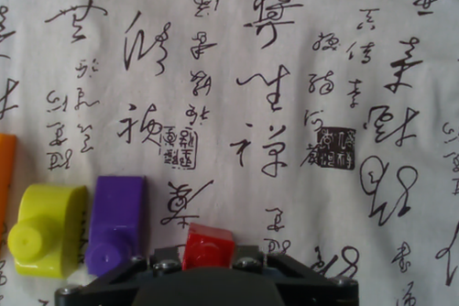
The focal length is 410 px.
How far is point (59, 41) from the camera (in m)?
0.310
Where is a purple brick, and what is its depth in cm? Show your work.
Pixel: (116, 212)
Edges: (90, 225), (140, 227)
Span in the image = √((140 - 90)² + (227 - 225)²) = 50 px
Physical span ≈ 3.3 cm
Depth = focal length · physical span / span in the image = 410 · 3.3 / 50 = 27.1 cm
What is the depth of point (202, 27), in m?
0.313
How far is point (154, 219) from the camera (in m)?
0.307
